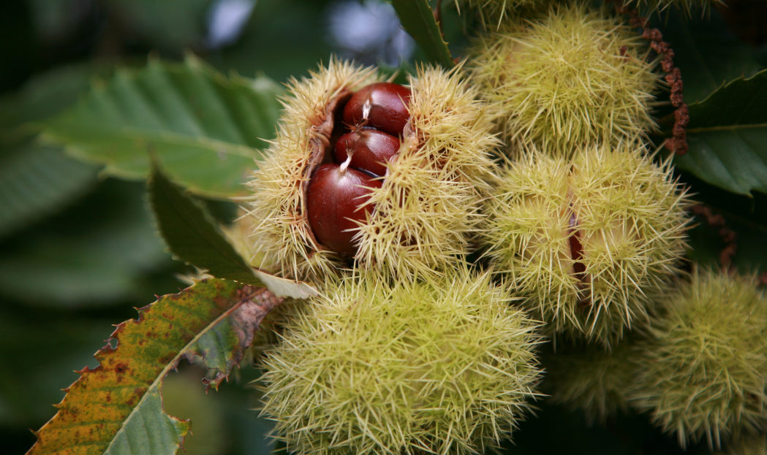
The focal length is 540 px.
the green spiny shell near (405, 193) camera depth: 5.6 inches.
depth of the glossy chestnut nut near (338, 205): 5.8 inches.
the point at (266, 234) distance from viewpoint: 6.2 inches.
the glossy chestnut nut near (338, 205) to the green spiny shell near (405, 193) straight line: 0.7 inches.
